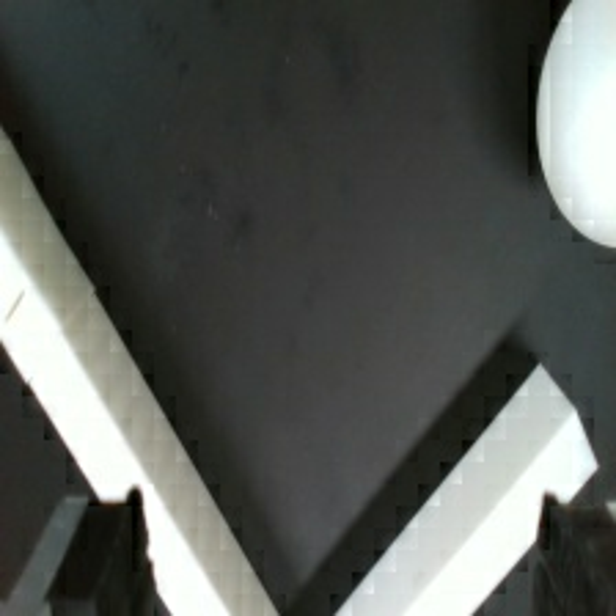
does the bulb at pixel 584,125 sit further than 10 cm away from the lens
yes

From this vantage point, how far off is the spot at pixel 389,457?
Estimated at 22.4 cm.

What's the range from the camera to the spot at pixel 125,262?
Estimated at 20.3 cm.

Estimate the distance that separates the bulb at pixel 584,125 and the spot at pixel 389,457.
Just about 12.1 cm.

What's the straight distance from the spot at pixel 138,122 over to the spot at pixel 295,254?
Best guess: 7.7 cm.

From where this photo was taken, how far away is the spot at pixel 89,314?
19.7 cm or so.

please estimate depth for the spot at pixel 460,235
Looks like 20.5 cm.

